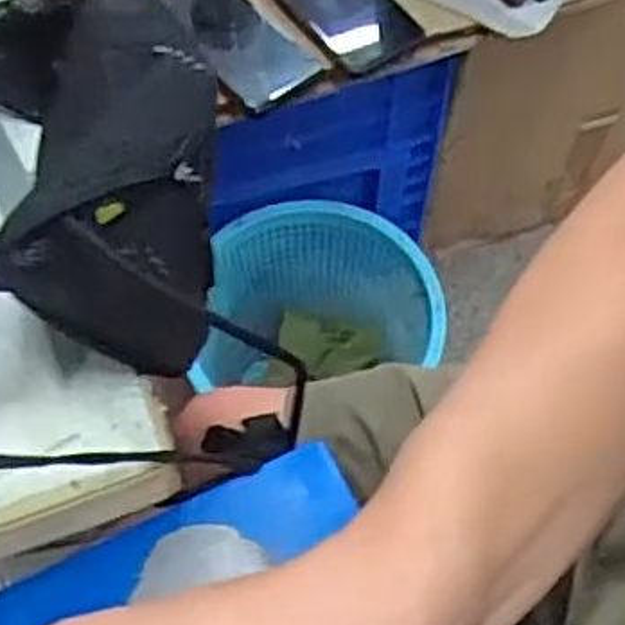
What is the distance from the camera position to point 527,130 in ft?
3.883

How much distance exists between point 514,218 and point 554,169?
0.276 ft

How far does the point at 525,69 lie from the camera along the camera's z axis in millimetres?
1080

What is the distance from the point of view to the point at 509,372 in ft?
0.959

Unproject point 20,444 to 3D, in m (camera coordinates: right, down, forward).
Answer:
(-0.127, 0.058, 0.435)

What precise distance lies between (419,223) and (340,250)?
163mm

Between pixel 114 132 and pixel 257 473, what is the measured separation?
175 millimetres

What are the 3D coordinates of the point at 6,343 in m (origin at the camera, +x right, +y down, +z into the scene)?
(-0.140, 0.015, 0.461)

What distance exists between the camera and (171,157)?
0.445m

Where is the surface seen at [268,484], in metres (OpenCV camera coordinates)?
(-0.022, 0.085, 0.496)

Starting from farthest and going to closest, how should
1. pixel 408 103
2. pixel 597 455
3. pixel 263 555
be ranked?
pixel 408 103
pixel 263 555
pixel 597 455

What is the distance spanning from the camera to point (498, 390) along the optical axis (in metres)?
0.288

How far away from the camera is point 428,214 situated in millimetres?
1231

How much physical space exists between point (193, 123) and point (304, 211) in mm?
618

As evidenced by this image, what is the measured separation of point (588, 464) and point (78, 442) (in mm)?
240

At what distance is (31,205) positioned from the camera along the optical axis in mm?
403

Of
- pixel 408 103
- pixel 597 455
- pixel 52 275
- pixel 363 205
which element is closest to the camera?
pixel 597 455

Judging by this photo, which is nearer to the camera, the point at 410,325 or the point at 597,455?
the point at 597,455

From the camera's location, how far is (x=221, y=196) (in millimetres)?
1018

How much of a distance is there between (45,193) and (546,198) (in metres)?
0.997

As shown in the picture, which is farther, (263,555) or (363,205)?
(363,205)

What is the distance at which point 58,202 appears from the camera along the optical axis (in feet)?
1.318

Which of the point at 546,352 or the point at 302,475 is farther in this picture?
the point at 302,475
